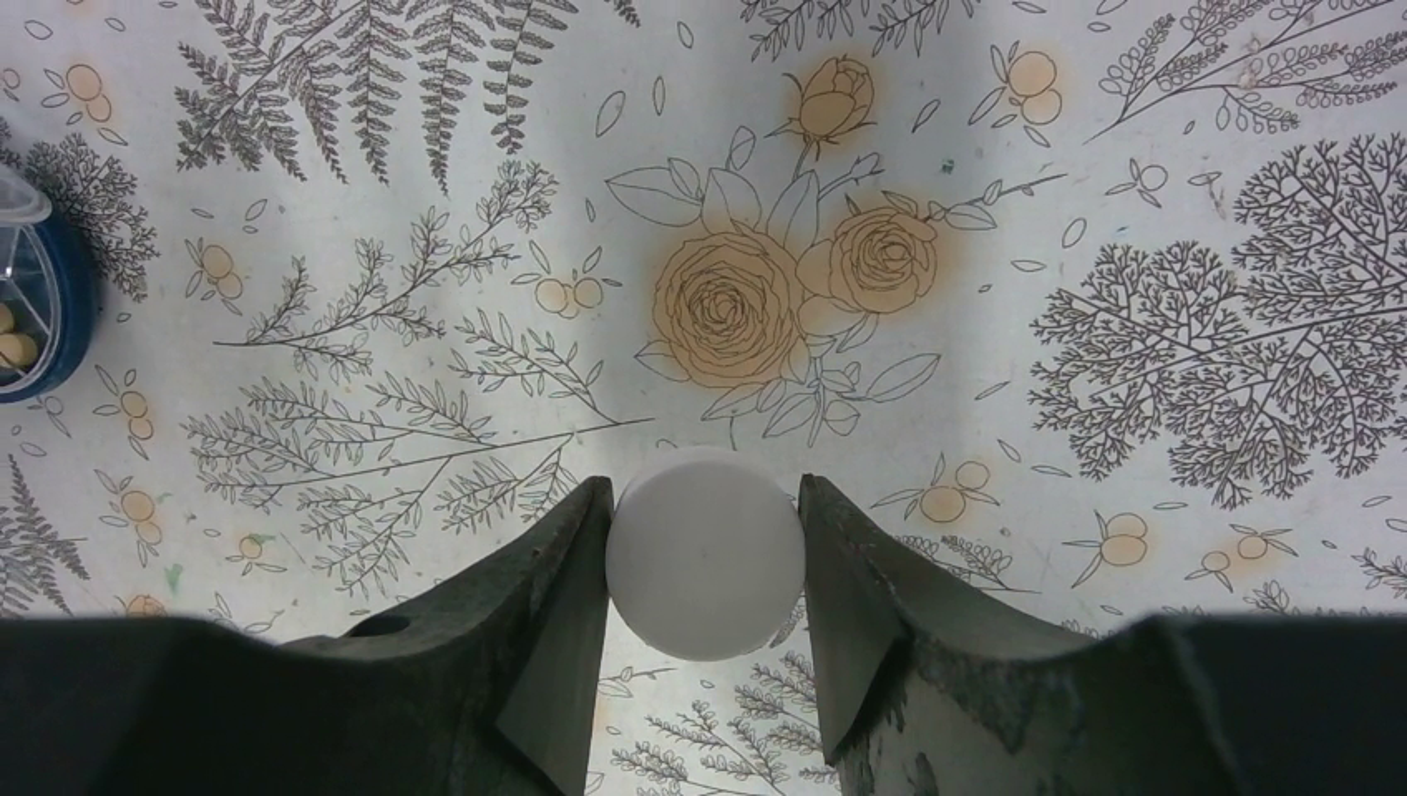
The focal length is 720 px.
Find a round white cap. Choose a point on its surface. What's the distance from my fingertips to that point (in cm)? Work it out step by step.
Where the fingertips would meet: pixel (706, 494), depth ~ 14.9 cm
Round white cap: pixel (705, 572), depth ~ 13.5 cm
Forward = object depth - fingertip depth = 13.5 - 14.9 = -1.4 cm
Right of the fingertips ~ 0.0 cm
Down from the fingertips ~ 1.3 cm
Straight-line distance = sqrt(forward**2 + right**2 + down**2) = sqrt((-1.4)**2 + 0.0**2 + 1.3**2) = 1.9 cm
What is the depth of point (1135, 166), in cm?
16.4
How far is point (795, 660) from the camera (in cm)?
21.3
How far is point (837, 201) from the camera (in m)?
0.177
